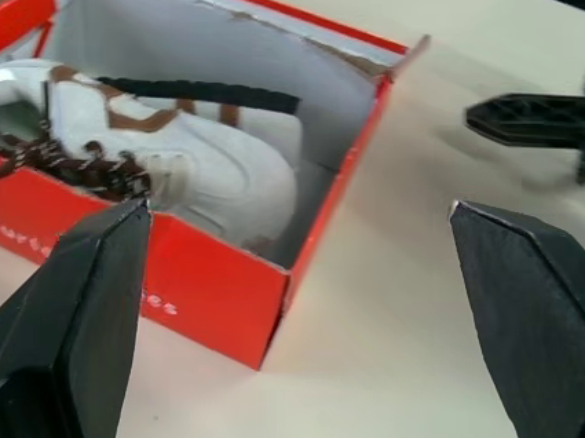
farther from camera: the surface at (472, 164) or the shoes @ (196, 156)?
=> the surface at (472, 164)
